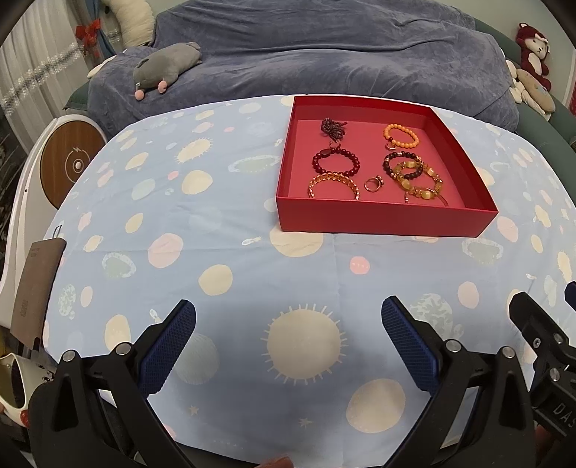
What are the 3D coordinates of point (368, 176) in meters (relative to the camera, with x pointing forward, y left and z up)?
(0.275, -0.103, 0.074)

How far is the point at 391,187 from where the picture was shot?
0.856ft

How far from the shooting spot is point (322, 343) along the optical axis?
17.3 centimetres

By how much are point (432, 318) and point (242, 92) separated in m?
0.926

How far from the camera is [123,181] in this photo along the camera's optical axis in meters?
0.328

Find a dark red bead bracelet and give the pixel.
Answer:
(335, 162)

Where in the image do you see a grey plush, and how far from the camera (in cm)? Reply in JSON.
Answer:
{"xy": [164, 69], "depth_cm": 72.2}

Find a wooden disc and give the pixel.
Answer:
(69, 162)

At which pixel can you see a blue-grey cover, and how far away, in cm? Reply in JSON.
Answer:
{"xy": [323, 50], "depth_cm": 83.1}

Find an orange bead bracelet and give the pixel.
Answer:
(400, 135)

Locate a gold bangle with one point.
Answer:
[333, 184]

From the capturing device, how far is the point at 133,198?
29.6cm

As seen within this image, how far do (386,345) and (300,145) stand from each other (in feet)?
0.928

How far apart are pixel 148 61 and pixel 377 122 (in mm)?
1052

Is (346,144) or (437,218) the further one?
(346,144)

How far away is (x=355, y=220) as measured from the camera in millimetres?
209

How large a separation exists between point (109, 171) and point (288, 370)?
491 mm

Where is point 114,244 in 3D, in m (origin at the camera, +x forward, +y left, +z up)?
(0.249, 0.239, -0.015)

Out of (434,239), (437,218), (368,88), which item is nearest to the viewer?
(437,218)

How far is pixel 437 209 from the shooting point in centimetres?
18.1

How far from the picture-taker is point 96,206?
0.987 ft

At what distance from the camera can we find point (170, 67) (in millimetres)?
737

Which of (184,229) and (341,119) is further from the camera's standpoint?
(341,119)
